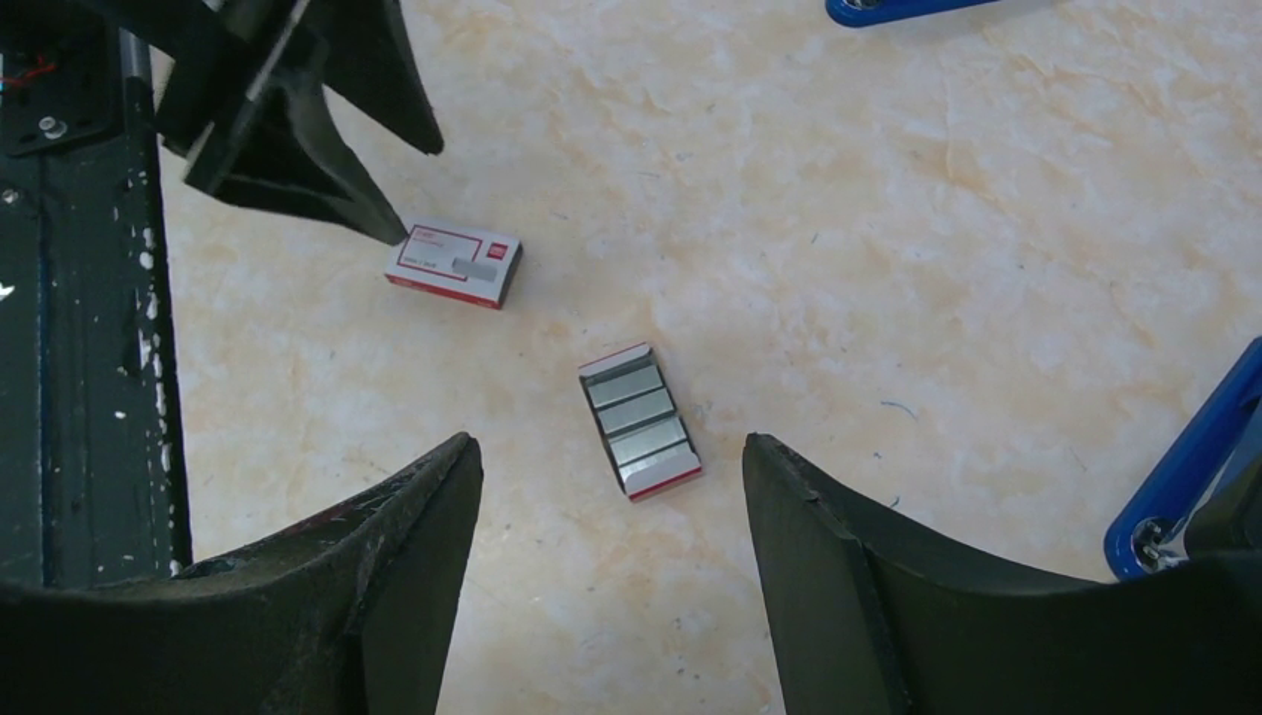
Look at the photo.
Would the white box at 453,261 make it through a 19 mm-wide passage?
Nope.
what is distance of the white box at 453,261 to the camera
353 mm.
